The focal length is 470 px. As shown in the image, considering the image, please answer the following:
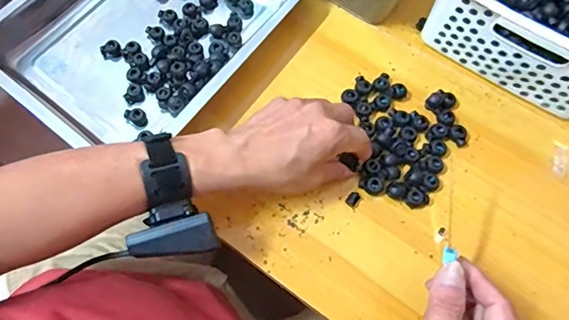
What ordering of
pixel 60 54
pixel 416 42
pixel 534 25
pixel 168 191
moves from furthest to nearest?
pixel 416 42 → pixel 60 54 → pixel 534 25 → pixel 168 191

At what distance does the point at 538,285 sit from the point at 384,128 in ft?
0.628

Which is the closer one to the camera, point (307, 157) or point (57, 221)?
point (57, 221)

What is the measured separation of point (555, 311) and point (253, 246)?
26.7 centimetres

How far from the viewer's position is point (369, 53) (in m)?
0.532

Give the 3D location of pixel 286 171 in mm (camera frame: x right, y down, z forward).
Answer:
(-1, 8, 392)

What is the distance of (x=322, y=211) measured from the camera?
464mm

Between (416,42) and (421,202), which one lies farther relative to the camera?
(416,42)

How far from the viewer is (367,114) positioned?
49.5cm

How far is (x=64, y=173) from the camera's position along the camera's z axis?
330mm

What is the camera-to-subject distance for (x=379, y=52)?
0.533 meters

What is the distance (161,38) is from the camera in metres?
0.502

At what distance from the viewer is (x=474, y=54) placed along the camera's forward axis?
502mm

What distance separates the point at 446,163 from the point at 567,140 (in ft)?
0.417

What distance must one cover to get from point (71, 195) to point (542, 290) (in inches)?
16.28

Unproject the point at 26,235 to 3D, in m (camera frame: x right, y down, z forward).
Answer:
(-0.182, 0.053, 0.313)

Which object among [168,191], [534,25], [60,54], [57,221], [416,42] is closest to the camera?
[57,221]

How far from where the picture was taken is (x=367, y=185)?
47.1cm

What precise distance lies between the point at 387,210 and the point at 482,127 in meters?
0.142

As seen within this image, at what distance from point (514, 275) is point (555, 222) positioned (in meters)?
0.066

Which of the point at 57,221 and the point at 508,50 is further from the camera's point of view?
the point at 508,50

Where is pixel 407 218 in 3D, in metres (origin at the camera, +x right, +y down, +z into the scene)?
(0.114, 0.054, 0.473)

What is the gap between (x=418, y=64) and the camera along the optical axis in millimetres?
532
